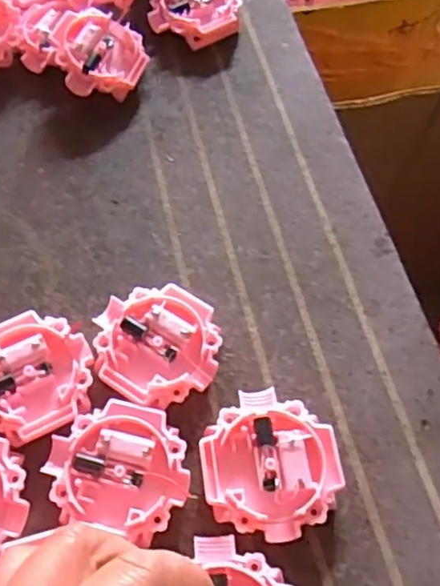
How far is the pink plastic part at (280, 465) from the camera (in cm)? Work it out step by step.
Edge pixels: (272, 386), (271, 543)
Physical span ~ 6.1 cm
Apparent span = sqrt((272 - 271)**2 + (543 - 386)**2) = 157 px
Focal length ~ 620 px
Depth = focal length * physical span / apparent span = 620 * 6.1 / 157 = 24.1 cm
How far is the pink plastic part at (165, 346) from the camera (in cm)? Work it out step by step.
Edge pixels: (93, 344), (222, 344)
Physical span ~ 5.6 cm
Apparent span = 222 - 93 = 129 px
Depth = focal length * physical span / apparent span = 620 * 5.6 / 129 = 26.9 cm
